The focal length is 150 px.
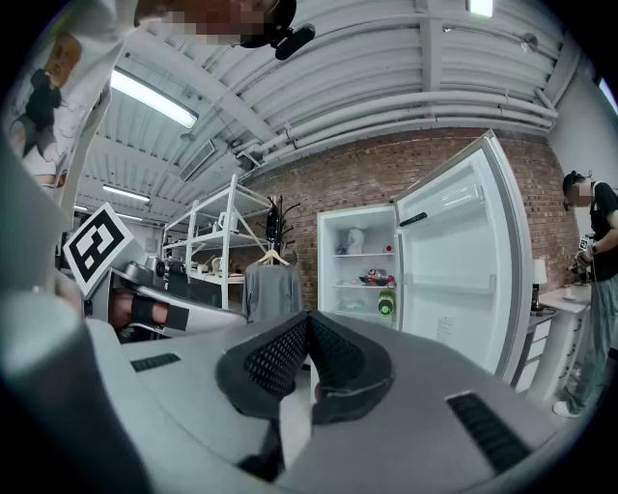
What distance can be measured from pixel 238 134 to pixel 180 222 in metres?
1.759

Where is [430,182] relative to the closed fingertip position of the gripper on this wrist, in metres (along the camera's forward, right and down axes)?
(0.304, 0.439, -0.272)

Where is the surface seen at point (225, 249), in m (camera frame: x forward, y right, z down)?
(1.128, -0.702, 0.046)

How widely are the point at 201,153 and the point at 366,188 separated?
2.285 metres

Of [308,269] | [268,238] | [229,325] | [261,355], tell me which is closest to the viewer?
[261,355]

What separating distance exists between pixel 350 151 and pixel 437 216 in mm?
1458

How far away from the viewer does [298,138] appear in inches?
59.76

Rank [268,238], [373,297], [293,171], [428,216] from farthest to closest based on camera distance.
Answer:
[293,171]
[268,238]
[373,297]
[428,216]

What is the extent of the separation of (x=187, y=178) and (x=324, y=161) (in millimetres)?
2381

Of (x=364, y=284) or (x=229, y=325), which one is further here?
(x=364, y=284)

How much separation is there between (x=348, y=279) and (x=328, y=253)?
1.266ft

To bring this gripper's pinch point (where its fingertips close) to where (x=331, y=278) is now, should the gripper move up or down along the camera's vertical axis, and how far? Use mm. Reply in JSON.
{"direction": "down", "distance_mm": 177}

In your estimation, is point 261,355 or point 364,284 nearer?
point 261,355

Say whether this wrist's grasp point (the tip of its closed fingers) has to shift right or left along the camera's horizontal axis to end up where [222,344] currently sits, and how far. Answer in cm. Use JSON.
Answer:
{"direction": "left", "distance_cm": 3.3}

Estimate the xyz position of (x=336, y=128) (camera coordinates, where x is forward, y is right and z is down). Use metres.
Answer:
(1.304, 0.292, -1.229)

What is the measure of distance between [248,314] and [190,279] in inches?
43.12

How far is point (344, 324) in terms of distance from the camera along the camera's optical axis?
0.274 ft

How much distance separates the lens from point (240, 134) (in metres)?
1.630

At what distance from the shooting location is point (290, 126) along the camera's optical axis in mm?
1474

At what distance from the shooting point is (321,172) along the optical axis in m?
1.614

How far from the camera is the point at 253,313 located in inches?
41.03

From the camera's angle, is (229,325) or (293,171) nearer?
(229,325)

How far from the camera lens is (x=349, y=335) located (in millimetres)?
70

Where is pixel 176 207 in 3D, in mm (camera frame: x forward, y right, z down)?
(2902, -3385, -920)

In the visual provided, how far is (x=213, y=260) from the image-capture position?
4.076 feet

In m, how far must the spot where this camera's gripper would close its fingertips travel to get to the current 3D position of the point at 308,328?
0.014

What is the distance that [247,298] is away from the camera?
1075 mm
